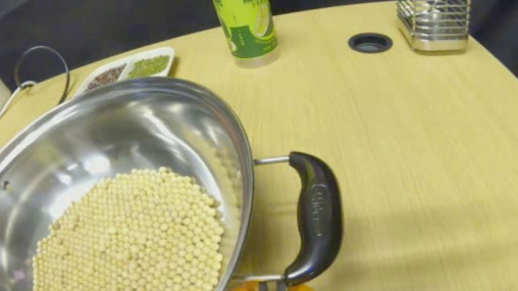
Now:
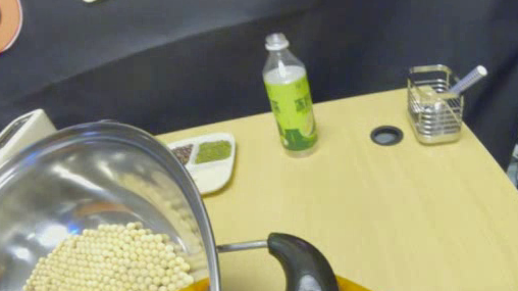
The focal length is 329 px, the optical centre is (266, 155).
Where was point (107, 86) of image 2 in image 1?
[48, 17]
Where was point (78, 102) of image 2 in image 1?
[19, 37]
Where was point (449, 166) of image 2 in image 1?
[454, 78]
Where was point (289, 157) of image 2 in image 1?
[240, 68]
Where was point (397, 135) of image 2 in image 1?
[384, 43]
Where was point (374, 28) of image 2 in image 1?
out of view
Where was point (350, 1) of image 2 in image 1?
out of view
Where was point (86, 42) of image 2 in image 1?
out of view
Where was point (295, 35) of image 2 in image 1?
out of view
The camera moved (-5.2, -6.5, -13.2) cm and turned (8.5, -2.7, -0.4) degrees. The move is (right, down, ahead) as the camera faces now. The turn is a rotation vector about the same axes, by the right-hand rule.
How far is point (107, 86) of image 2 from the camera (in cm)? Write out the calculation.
Match in image 1: (48, 17)
Lens distortion: too large to triangulate
Estimated depth ≈ 75.5 cm
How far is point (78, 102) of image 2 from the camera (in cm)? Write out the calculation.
Match in image 1: (19, 37)
Lens distortion: too large to triangulate
Estimated depth ≈ 77.4 cm
